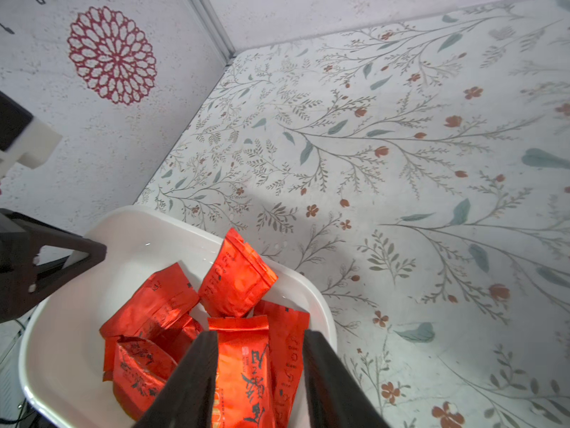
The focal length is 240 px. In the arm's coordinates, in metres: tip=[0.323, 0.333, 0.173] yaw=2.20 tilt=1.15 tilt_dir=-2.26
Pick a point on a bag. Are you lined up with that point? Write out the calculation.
Bag: pixel (241, 370)
Spot straight below the gripper: (347, 373)
Offset right in the image ≈ -0.066 m
Offset up in the image ≈ 0.000 m
Image right, in the arm's axes = (cos(yaw), sin(yaw)) = (cos(2.20), sin(2.20)) = (-0.589, 0.808)
Image up, in the arm's axes = (-sin(yaw), cos(yaw)) = (-0.808, -0.589)
Move = offset right · image right + offset up · image up = -0.066 · (-0.589, 0.808) + 0.000 · (-0.808, -0.589) = (0.039, -0.053) m
New position = tip + move = (0.323, 0.333) + (0.039, -0.053) = (0.362, 0.280) m
Distance to move = √(0.039² + (-0.053)²) = 0.066 m
Lined up (within 0.02 m)? 0.066 ≥ 0.02, so no
